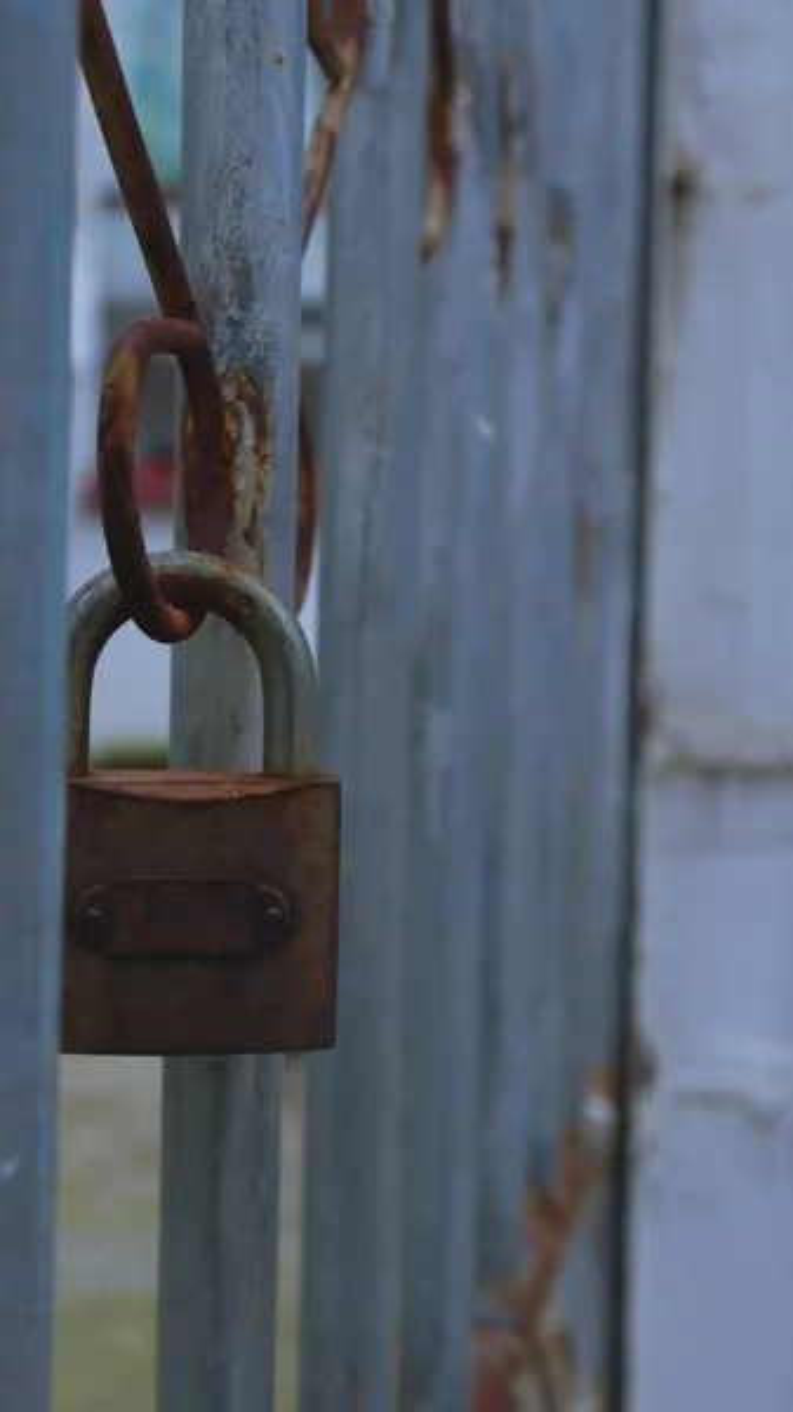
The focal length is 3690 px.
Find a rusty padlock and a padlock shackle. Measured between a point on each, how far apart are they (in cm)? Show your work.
Rusty padlock: pixel (203, 860), depth ≈ 66.2 cm
Padlock shackle: pixel (234, 610), depth ≈ 67.9 cm
Gap across the image ≈ 4.5 cm
Depth gap = 67.9 - 66.2 = 1.7 cm
Straight-line distance = √(gap across the image² + depth gap²) = √(4.5² + 1.7²) = 4.8 cm
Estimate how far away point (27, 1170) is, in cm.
59.5
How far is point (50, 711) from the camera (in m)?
0.597
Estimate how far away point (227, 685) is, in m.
0.727
